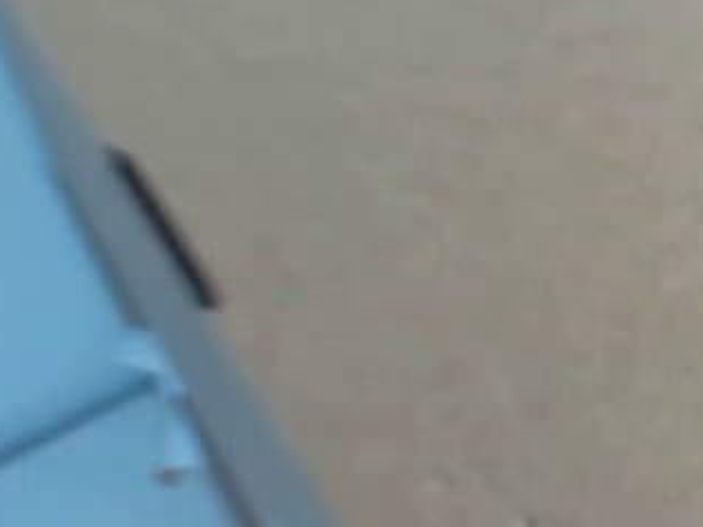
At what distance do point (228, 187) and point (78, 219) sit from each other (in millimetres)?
217

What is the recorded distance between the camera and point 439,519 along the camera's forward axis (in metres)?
0.245

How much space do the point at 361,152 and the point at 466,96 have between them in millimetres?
28

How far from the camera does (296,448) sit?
258 millimetres

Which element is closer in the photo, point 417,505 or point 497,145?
point 417,505

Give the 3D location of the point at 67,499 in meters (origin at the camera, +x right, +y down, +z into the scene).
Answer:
(-0.118, 0.099, 0.586)

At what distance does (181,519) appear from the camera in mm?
573

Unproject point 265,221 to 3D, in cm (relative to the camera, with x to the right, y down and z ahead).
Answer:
(-1.8, -0.9, 29.1)

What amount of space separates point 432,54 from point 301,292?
0.071m

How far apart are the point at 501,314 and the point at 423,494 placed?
0.137 ft

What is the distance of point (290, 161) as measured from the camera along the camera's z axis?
30.0 centimetres

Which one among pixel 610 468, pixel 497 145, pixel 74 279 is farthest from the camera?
pixel 74 279

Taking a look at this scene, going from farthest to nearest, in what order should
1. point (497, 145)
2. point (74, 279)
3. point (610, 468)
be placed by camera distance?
1. point (74, 279)
2. point (497, 145)
3. point (610, 468)

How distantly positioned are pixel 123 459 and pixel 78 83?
0.992ft

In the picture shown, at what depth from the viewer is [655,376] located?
25.7 cm

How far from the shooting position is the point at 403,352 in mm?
267

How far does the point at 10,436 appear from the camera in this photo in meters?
0.599

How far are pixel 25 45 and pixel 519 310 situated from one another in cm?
14.9

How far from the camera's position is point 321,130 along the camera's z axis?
304 mm

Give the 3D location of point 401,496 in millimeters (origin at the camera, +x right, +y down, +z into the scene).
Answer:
(9, 43, 249)

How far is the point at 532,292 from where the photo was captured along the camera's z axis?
0.272 metres

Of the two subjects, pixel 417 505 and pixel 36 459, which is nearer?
pixel 417 505

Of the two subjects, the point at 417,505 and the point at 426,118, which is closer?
the point at 417,505
